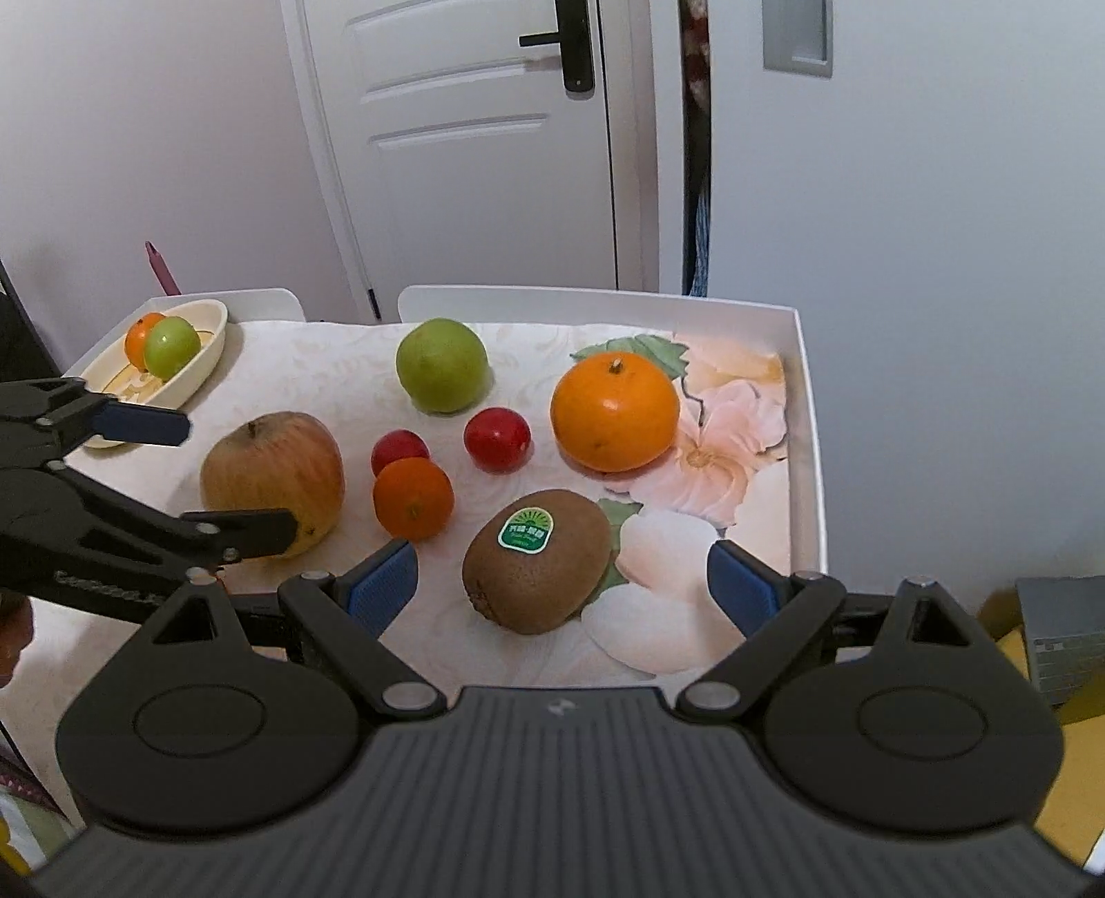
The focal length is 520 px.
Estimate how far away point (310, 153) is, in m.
1.164
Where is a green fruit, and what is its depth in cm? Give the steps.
Position in the image: (443, 369)
Opposite edges: (421, 324), (463, 408)
Apparent span = sqrt((463 - 421)**2 + (408 - 324)**2) = 94 px
Physical span ~ 5.3 cm
Depth = focal length * physical span / apparent span = 520 * 5.3 / 94 = 29.3 cm
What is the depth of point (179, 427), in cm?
21.1
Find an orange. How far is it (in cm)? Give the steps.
Position in the image: (615, 407)
Opposite edges: (550, 412), (679, 412)
Apparent span = 679 - 550 = 129 px
Physical span ~ 5.9 cm
Depth = focal length * physical span / apparent span = 520 * 5.9 / 129 = 23.8 cm
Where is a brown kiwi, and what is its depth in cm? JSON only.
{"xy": [527, 593], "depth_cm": 17.2}
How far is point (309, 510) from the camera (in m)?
0.203
